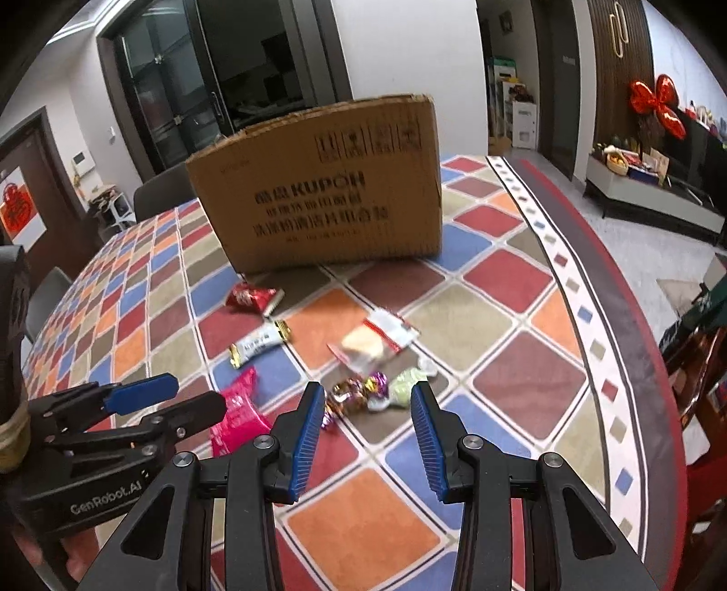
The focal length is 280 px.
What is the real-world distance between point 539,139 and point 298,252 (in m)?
3.46

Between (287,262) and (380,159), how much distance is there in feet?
0.48

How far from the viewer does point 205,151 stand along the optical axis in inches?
8.58

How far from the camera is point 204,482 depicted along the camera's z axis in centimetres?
6.0

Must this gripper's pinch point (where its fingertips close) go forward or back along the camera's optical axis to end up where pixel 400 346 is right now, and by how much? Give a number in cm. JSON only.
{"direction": "forward", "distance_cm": 7.5}

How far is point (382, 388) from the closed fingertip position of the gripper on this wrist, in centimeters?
5.5

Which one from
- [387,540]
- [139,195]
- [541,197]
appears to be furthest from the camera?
[139,195]

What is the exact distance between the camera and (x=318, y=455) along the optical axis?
0.16 metres

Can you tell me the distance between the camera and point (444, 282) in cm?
24.5

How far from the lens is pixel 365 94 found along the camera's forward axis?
959 millimetres

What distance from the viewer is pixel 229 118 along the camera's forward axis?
1141 millimetres

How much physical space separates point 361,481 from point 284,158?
243mm

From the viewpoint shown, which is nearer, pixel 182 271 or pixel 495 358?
pixel 495 358

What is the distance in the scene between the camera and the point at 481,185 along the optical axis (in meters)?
0.37

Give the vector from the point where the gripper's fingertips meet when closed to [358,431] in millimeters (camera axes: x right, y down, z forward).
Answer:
(-7, 40, 41)

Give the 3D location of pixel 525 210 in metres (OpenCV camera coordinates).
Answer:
(0.208, -0.136, 0.311)

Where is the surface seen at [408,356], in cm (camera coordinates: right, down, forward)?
(2.9, 3.2, 20.2)

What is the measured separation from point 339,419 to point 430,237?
0.578ft

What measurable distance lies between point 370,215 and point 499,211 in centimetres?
18.9

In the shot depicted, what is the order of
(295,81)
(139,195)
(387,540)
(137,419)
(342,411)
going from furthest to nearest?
1. (295,81)
2. (139,195)
3. (137,419)
4. (342,411)
5. (387,540)

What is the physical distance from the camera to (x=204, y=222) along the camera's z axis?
0.48 meters

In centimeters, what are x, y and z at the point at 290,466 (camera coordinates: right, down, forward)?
(-2.2, 4.4, 7.1)

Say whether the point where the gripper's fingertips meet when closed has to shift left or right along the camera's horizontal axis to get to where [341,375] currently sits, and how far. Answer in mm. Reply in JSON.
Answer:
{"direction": "left", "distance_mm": 21}

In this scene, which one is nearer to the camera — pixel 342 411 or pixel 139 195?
pixel 342 411

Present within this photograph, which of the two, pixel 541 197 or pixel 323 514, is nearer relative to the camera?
pixel 323 514

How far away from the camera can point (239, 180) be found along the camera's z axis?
0.701 ft

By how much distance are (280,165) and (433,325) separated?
0.18 metres
